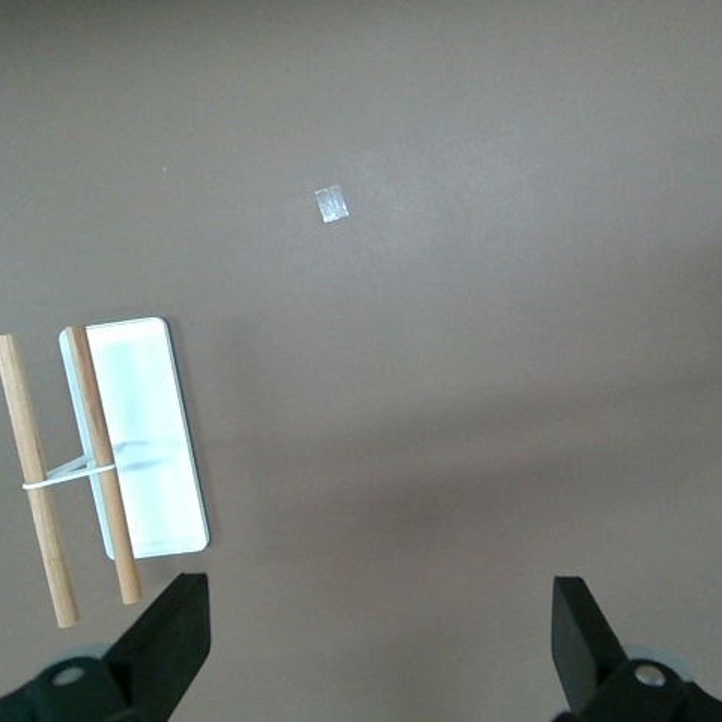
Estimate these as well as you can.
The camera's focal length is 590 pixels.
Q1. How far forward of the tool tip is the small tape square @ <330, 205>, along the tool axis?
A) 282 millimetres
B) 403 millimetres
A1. B

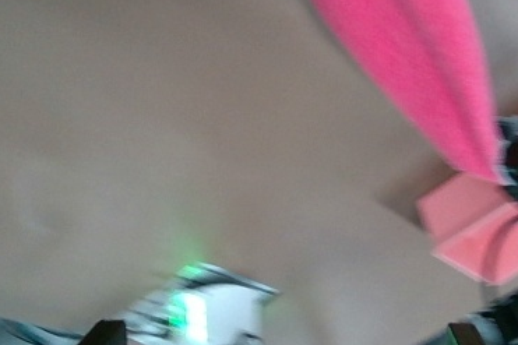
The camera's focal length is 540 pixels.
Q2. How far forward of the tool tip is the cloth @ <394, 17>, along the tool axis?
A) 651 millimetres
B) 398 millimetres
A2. B

